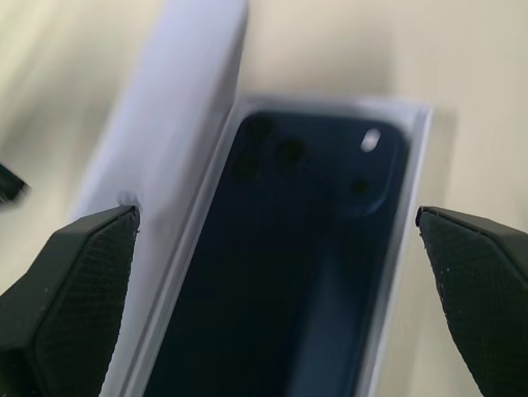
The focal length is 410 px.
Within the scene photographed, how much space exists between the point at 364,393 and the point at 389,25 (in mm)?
147

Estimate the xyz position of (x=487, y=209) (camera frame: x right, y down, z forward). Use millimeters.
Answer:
(74, 4, 140)

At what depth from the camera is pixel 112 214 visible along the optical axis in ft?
0.287

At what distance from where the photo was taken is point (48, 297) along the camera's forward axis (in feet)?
0.195

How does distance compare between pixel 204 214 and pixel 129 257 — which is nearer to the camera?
pixel 129 257

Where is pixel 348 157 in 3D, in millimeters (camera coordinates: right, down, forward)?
(32, -16, 159)

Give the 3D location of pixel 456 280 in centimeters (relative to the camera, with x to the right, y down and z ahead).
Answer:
(3.9, 1.7, 8.6)

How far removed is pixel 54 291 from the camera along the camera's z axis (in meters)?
0.061

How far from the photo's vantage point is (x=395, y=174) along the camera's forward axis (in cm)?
15.2

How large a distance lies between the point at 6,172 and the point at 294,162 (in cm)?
10.5

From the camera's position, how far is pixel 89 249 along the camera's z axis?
2.79 inches

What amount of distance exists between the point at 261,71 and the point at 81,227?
0.138 meters

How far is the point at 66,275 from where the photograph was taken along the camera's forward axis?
64 millimetres

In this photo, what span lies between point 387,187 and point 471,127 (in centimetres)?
3.8

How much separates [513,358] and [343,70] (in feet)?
0.447

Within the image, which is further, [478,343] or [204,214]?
[204,214]

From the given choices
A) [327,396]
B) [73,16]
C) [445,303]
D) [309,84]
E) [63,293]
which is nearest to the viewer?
[63,293]

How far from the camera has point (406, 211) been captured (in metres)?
0.147

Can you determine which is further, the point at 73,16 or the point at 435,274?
the point at 73,16

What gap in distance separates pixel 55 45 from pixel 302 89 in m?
0.197

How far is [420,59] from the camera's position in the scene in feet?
0.553

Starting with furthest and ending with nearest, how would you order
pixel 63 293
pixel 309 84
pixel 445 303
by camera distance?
pixel 309 84
pixel 445 303
pixel 63 293

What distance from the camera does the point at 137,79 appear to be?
0.429 feet
